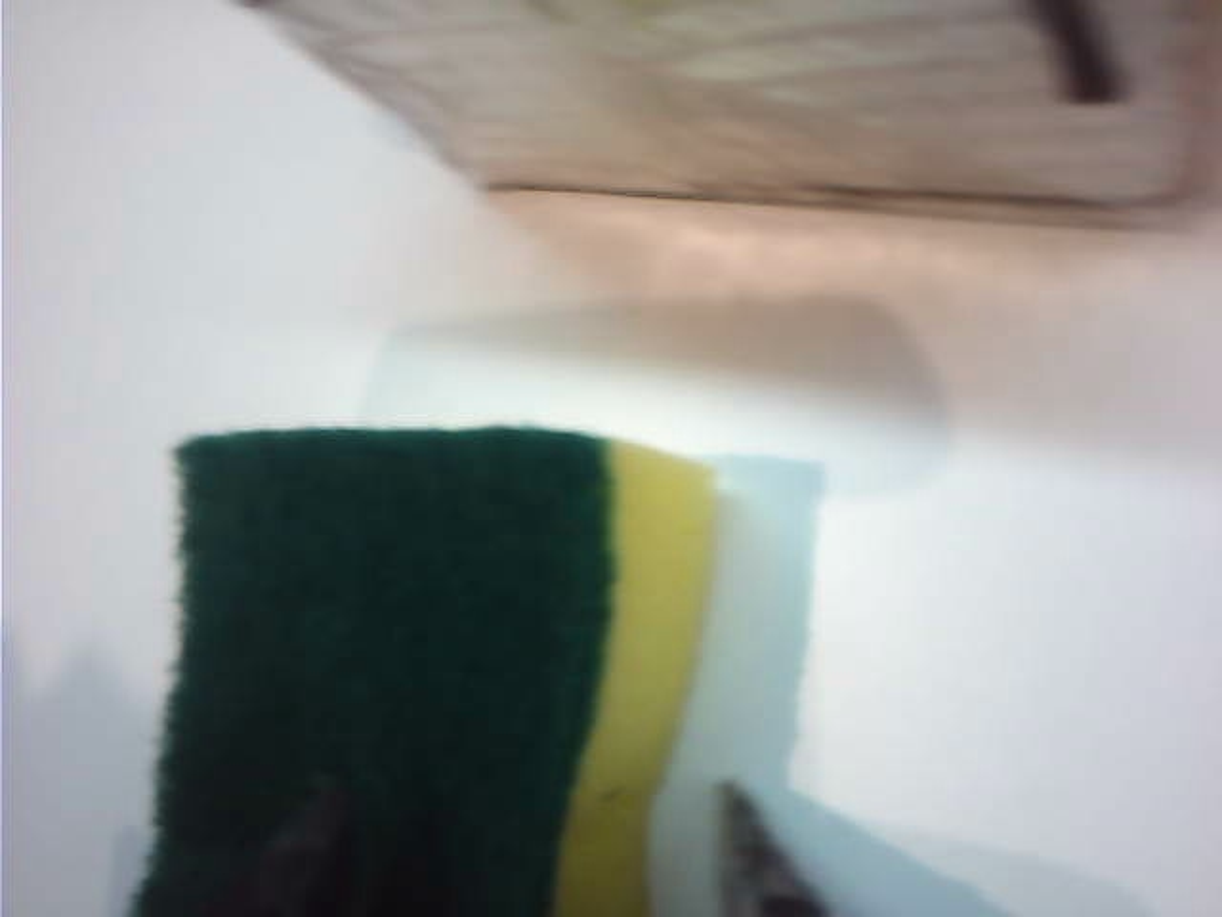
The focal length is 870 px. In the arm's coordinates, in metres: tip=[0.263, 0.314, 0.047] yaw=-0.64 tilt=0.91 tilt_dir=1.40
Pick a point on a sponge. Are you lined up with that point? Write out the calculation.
Sponge: at (411, 669)
Going straight down, the gripper lands at: (540, 793)
Offset right in the picture ≈ -0.012 m
Offset up in the picture ≈ 0.014 m
Picture right, in the arm's axes = (cos(yaw), sin(yaw)) = (cos(-0.64), sin(-0.64)) = (0.802, -0.597)
Picture up, in the arm's axes = (-sin(yaw), cos(yaw)) = (0.597, 0.802)
Move = offset right · picture right + offset up · picture up = -0.012 · (0.802, -0.597) + 0.014 · (0.597, 0.802) = (-0.001, 0.018) m
New position = tip + move = (0.263, 0.314) + (-0.001, 0.018) = (0.262, 0.332) m
Length of the move = √((-0.001)² + 0.018²) = 0.018 m
Lined up (within 0.02 m)? 0.018 < 0.02, so yes
